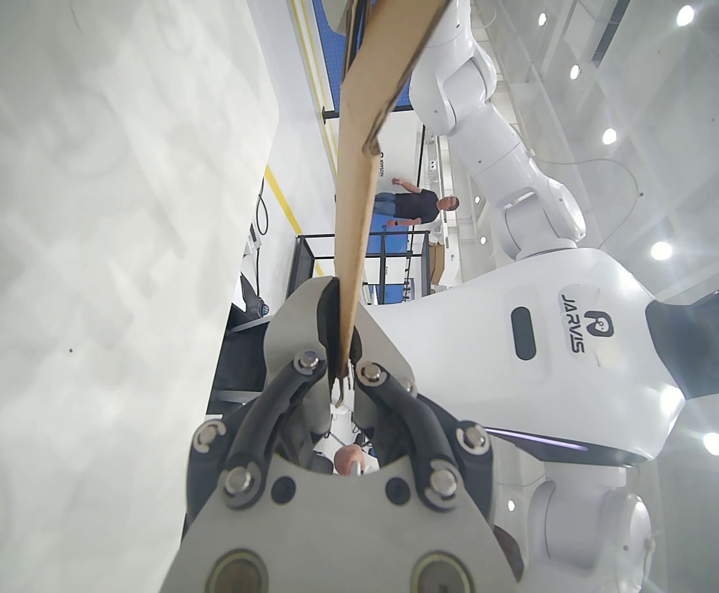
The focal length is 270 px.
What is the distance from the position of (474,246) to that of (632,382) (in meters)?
4.897

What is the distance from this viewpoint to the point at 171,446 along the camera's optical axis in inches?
10.98

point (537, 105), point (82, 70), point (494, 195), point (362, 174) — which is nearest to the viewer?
point (362, 174)

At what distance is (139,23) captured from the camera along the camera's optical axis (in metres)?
0.216

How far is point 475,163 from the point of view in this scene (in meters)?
0.455

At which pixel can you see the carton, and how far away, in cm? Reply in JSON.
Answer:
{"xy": [355, 213], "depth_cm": 7.7}

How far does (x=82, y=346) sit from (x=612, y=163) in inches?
195.09

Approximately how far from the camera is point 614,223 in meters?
3.105

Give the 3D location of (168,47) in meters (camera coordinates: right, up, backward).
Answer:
(-0.181, 0.262, -0.253)

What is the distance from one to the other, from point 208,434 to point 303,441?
0.030 metres

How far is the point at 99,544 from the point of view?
19.0cm

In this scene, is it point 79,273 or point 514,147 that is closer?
point 79,273

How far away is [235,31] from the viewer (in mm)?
370

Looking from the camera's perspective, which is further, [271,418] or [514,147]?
[514,147]

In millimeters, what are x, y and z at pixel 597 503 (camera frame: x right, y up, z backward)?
(304, -243, -288)

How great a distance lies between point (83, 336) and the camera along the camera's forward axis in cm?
19.2

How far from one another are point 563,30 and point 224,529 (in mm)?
6205

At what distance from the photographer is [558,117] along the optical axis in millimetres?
3855
